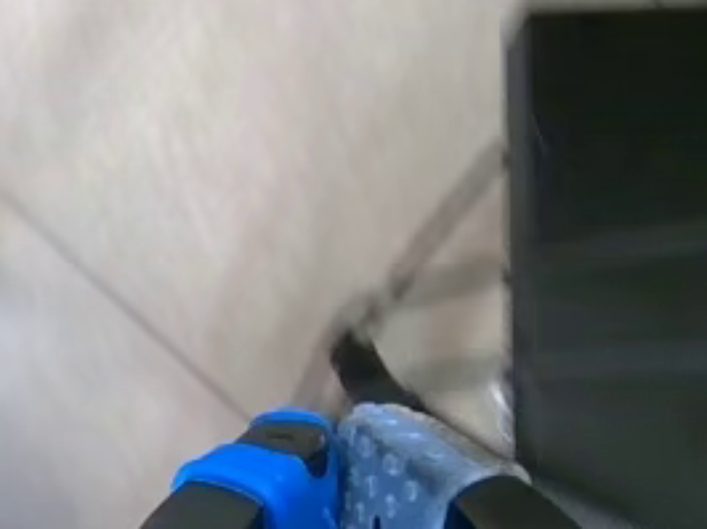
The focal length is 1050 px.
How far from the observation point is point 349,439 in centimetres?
12.2

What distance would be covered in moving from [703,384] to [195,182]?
56.4 centimetres

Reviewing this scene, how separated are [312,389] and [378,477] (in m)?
0.69

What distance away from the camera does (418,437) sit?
0.12 m

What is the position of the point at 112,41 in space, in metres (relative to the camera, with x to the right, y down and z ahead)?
(-0.189, -0.173, 0.835)

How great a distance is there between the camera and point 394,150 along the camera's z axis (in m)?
0.83

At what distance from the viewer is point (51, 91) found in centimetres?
82.7

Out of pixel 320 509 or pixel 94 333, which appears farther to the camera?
pixel 94 333

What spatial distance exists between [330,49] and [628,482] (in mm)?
586

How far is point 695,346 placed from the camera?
31.6 centimetres

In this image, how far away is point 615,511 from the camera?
1.013 feet

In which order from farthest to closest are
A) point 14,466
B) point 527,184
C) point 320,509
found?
1. point 14,466
2. point 527,184
3. point 320,509

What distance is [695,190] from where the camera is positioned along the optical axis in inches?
12.65

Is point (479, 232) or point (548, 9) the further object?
point (479, 232)

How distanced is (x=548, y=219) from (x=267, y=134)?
21.00 inches

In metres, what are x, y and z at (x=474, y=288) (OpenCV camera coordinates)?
(0.091, 0.020, 0.819)

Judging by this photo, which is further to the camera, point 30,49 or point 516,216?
point 30,49

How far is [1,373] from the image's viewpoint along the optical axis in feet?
2.61

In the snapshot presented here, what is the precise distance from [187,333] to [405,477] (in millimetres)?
713

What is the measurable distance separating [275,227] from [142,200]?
106 millimetres

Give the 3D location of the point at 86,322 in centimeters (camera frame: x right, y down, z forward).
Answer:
(-20.9, 4.5, 80.3)

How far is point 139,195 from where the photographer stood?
0.82m

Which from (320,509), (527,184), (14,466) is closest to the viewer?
(320,509)
